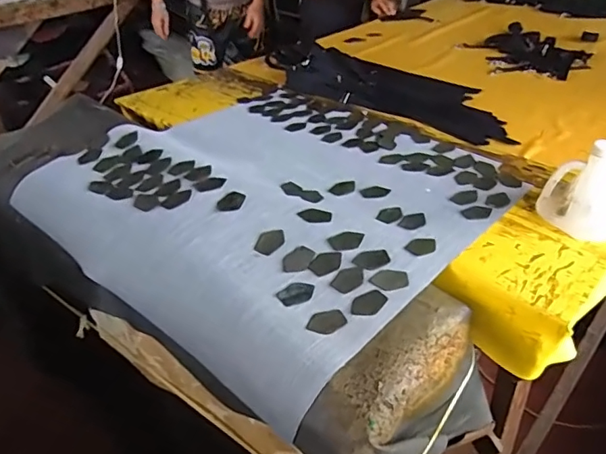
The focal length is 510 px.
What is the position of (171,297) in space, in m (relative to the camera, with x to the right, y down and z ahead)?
(-0.194, 0.106, 0.786)

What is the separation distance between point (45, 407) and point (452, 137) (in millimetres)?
1614

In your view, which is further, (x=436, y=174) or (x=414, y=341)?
(x=436, y=174)

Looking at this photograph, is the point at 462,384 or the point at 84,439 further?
the point at 84,439

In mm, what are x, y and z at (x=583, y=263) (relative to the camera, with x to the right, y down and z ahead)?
(443, 58, 772)

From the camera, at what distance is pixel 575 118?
1.191 metres

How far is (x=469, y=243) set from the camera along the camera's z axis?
82.0 centimetres

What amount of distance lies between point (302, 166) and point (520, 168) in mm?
449

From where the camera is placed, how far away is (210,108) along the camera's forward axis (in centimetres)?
136.1

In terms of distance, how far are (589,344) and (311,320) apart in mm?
716

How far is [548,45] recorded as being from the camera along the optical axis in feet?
5.338

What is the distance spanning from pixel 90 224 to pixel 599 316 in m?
1.040

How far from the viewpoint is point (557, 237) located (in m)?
0.831

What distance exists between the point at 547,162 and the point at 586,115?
0.911ft

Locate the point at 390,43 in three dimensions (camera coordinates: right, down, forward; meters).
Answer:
(0.312, -0.646, 1.802)

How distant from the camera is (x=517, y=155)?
1063 millimetres

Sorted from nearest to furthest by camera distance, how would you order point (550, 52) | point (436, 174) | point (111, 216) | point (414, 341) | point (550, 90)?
point (414, 341), point (111, 216), point (436, 174), point (550, 90), point (550, 52)

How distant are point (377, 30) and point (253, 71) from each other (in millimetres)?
623

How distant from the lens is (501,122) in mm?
1201

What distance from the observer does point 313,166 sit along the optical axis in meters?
1.053

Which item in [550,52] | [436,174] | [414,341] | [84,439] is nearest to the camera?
[414,341]

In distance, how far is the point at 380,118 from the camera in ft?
4.094

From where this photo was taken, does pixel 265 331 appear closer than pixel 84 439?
Yes
